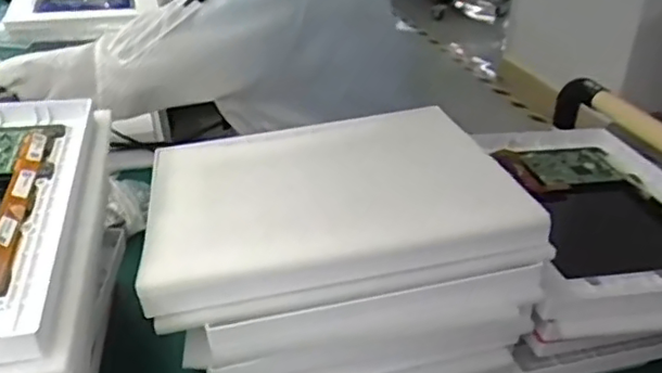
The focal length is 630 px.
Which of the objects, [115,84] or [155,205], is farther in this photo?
[115,84]

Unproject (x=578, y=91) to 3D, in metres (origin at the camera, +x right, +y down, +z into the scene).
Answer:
(0.312, -0.120, 0.797)

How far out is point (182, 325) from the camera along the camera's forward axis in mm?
447

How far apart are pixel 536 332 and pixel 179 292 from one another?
11.56 inches

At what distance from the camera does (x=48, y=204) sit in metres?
0.460

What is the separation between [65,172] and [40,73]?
0.334 m

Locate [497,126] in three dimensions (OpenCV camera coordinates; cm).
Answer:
(65.3, -23.6, 248.0)

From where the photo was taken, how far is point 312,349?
18.65 inches

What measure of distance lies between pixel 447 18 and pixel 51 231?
2.360 m

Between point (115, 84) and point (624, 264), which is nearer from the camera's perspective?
point (624, 264)

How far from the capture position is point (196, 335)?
0.451 m

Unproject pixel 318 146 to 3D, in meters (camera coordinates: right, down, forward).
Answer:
(-0.013, -0.040, 0.641)

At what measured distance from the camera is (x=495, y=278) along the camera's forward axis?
0.476 meters

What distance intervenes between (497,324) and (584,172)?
286mm

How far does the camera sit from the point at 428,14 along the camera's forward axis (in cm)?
250.7

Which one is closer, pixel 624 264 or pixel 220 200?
pixel 220 200

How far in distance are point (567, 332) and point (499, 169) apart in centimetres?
14.9

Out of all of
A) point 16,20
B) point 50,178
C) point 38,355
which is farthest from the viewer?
point 16,20

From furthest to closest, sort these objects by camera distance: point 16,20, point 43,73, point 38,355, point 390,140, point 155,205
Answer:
point 16,20 → point 43,73 → point 390,140 → point 155,205 → point 38,355

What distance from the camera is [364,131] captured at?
651 millimetres

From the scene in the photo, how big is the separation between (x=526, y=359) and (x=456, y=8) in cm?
236.5

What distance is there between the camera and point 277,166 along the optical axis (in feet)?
2.071

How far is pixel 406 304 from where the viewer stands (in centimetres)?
46.8
